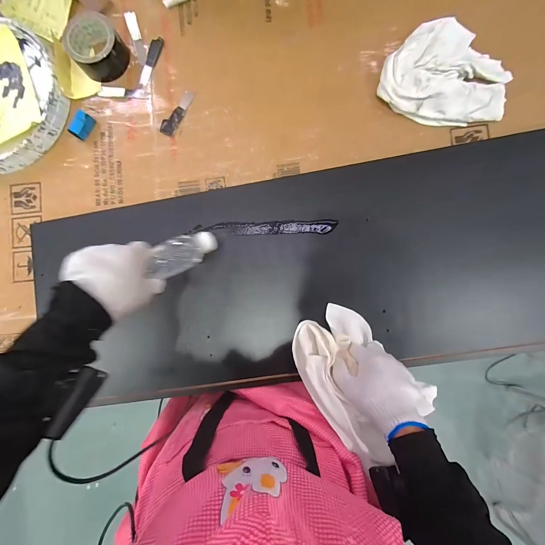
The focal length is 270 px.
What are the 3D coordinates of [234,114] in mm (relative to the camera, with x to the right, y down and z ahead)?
(-72, -300, 520)

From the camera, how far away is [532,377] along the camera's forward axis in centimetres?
115.8

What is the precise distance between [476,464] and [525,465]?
15.7 centimetres

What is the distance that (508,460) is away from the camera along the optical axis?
103.0 cm

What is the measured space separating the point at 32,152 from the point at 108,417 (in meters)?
1.257

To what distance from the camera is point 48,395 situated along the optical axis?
276 mm

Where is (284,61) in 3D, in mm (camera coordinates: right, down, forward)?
(23, -396, 515)

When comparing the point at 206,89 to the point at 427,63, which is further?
the point at 206,89

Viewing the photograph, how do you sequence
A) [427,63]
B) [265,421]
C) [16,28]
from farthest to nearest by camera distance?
[16,28] → [427,63] → [265,421]

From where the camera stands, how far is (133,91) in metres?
0.538

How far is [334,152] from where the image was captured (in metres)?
0.501

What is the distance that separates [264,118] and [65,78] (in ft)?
1.265

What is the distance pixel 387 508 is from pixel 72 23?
0.901 m

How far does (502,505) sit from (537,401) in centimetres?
41.0

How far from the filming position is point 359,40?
1.617 ft

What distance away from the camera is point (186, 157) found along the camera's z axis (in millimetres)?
523

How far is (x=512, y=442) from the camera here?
1.050 meters

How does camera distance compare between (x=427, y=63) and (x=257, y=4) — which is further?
(x=257, y=4)

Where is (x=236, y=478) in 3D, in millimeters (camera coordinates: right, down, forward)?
(-33, 190, 251)

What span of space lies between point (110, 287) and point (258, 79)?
0.463 meters

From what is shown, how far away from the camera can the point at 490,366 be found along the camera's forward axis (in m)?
1.147

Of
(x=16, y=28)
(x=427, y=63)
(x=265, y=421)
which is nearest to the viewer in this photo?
(x=265, y=421)

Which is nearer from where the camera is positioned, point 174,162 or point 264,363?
point 264,363
